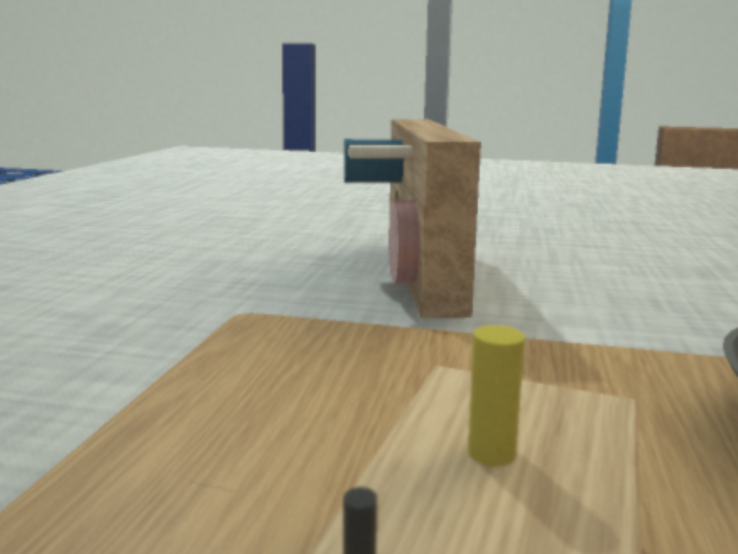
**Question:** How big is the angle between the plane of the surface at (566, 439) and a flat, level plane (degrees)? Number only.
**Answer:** 0

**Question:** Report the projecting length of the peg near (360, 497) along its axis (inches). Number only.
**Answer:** 0.5

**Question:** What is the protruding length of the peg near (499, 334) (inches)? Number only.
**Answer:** 1.0

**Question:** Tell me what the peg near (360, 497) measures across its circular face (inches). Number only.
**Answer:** 0.2

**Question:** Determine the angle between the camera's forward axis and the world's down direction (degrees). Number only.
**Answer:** 72

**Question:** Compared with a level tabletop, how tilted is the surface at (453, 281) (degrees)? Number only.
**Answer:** 90

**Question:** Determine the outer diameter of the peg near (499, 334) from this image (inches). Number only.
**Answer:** 0.4

